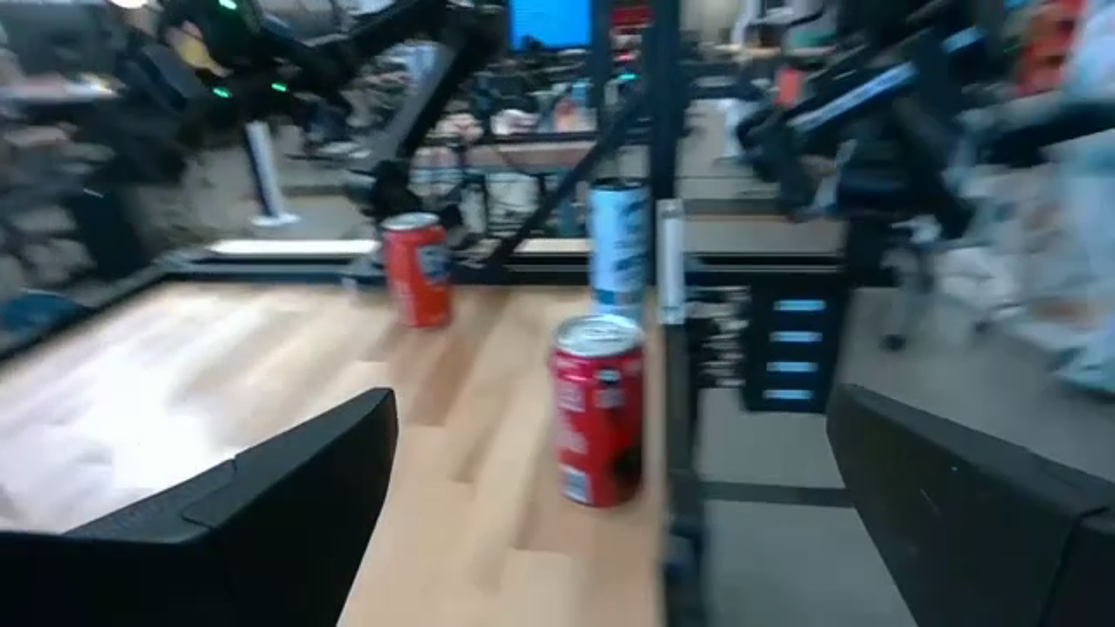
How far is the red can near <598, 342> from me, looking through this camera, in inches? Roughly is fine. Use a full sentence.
From the viewpoint of this photo, the red can near <598, 342> is 14 in away.
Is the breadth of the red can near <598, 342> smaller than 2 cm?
no
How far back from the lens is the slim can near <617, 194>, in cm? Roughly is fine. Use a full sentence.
The depth of the slim can near <617, 194> is 55 cm.
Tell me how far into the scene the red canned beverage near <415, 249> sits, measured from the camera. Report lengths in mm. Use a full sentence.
From the lens, the red canned beverage near <415, 249> is about 609 mm away.
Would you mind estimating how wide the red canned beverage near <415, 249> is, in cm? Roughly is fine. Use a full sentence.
From the image, the width of the red canned beverage near <415, 249> is estimated at 7 cm.
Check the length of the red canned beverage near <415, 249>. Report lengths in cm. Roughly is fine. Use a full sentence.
In the real world, the longest dimension of the red canned beverage near <415, 249> is about 13 cm.
